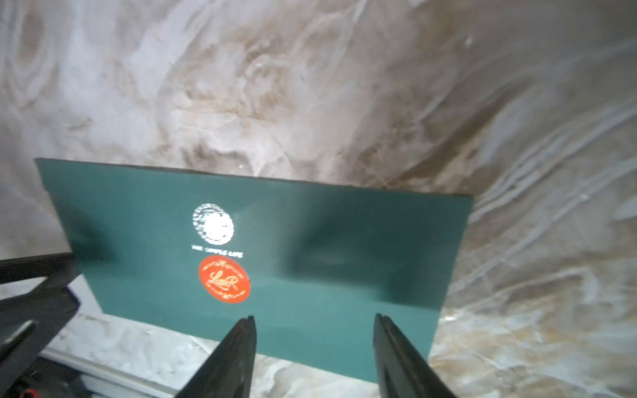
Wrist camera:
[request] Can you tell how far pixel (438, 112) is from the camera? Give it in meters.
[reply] 0.076 m
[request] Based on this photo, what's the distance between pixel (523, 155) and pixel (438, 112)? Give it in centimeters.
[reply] 3.1 cm
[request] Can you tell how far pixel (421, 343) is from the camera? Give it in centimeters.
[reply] 11.4 cm
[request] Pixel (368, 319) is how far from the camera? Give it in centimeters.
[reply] 11.5 cm
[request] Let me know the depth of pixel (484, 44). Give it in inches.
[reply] 2.7 in
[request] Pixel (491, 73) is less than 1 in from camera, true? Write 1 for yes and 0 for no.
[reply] 0
